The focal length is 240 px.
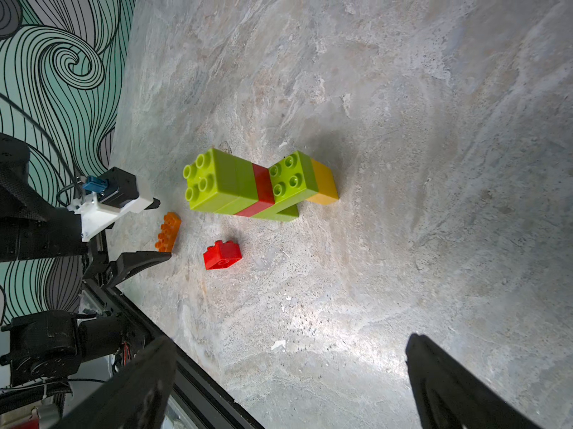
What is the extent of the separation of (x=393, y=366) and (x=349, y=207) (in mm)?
123

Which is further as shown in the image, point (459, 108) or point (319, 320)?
point (319, 320)

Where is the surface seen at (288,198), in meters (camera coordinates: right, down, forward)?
(0.002, -0.012, 0.195)

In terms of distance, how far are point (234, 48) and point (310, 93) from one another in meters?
0.157

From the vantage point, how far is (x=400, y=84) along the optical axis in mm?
201

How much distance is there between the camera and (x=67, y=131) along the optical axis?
606 mm

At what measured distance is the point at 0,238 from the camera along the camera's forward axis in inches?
9.84

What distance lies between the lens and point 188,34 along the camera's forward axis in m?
0.404

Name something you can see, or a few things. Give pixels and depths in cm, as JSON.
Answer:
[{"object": "giraffe", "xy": [255, 186], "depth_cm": 18.7}]

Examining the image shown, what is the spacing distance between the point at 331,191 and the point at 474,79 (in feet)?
0.415

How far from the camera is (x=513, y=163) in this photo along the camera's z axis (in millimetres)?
156

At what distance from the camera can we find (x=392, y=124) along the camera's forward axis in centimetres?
20.2

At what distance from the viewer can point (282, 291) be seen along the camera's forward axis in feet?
0.838

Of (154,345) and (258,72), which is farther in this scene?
(258,72)

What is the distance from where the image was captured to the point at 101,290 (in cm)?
57.3

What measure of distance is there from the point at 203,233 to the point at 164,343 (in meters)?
0.256

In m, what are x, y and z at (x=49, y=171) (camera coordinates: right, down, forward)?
(-0.582, -0.099, 0.591)

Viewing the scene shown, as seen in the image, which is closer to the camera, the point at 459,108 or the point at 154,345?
the point at 154,345
